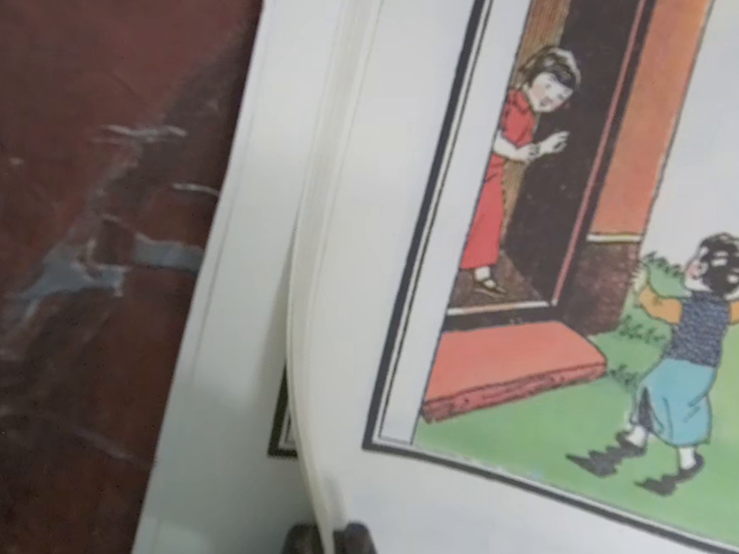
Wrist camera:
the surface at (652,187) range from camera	10.6 cm
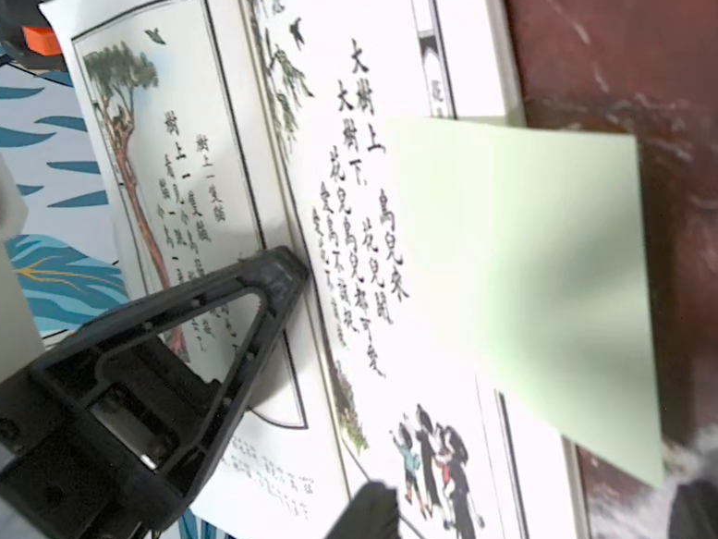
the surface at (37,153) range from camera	85.6 cm
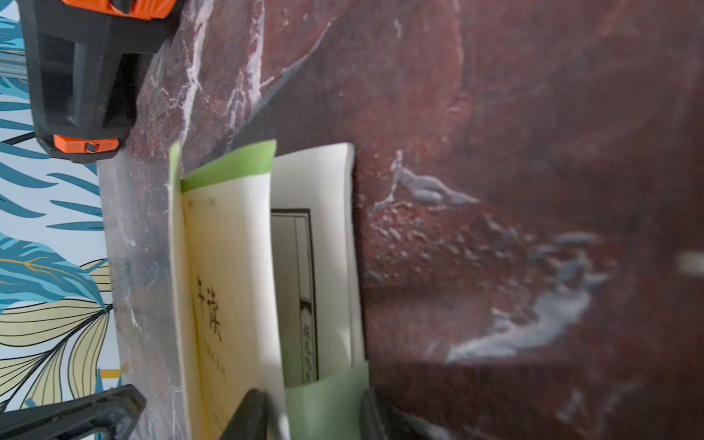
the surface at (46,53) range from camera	22.8 cm
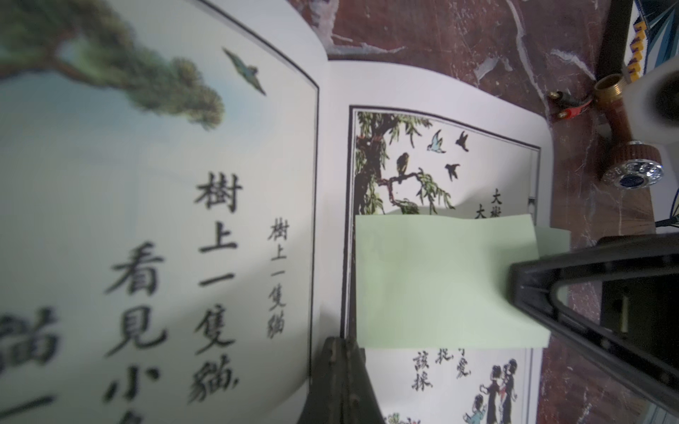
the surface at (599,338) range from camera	8.6 cm
